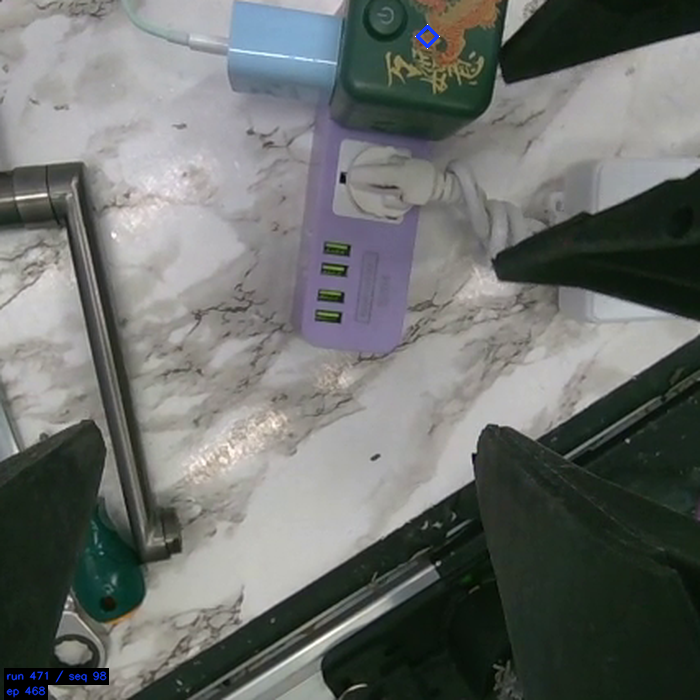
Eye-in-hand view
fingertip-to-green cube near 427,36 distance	161 mm
